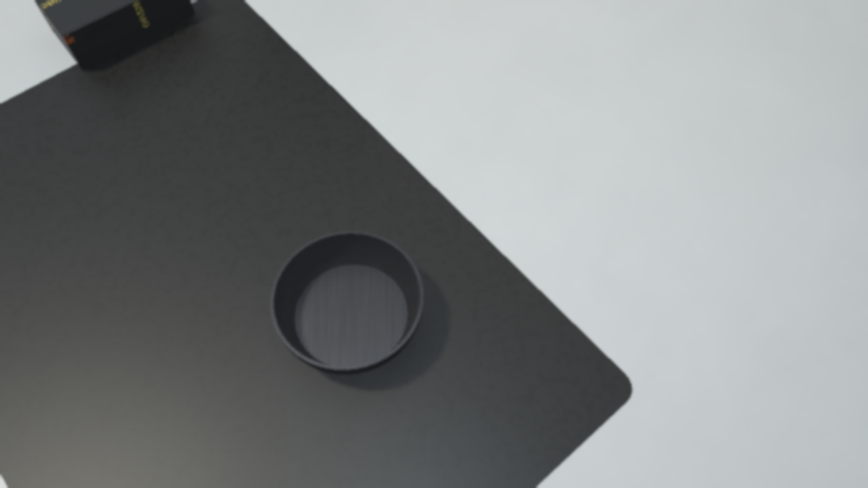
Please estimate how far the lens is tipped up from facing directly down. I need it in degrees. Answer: 29°.
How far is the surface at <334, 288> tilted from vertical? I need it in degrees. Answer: 90°.
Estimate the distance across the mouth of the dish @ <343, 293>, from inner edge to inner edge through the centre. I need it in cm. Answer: 6.2 cm.
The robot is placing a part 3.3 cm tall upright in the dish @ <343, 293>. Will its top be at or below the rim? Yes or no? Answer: No.
